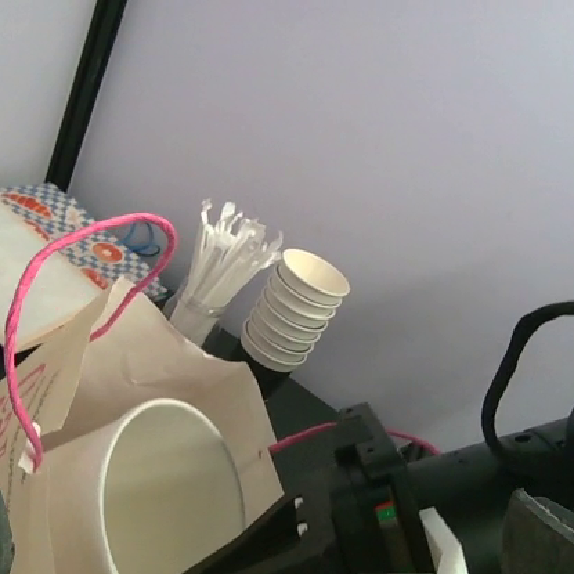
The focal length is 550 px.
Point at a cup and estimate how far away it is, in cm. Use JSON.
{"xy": [304, 273], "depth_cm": 63.9}
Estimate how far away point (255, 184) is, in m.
0.803
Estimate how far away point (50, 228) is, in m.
0.775
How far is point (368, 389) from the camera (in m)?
0.844
